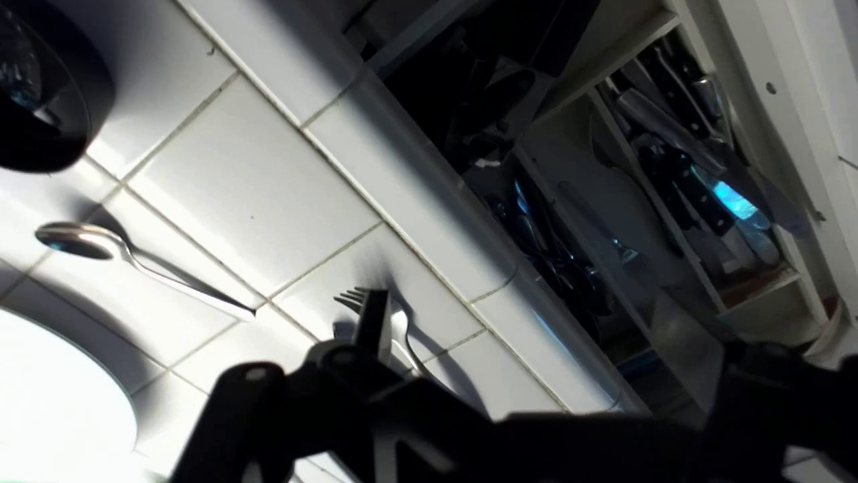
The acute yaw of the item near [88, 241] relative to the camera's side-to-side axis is 44 degrees.
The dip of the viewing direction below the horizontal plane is 57 degrees.
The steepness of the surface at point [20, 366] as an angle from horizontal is 2 degrees.
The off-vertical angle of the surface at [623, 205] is 82 degrees.
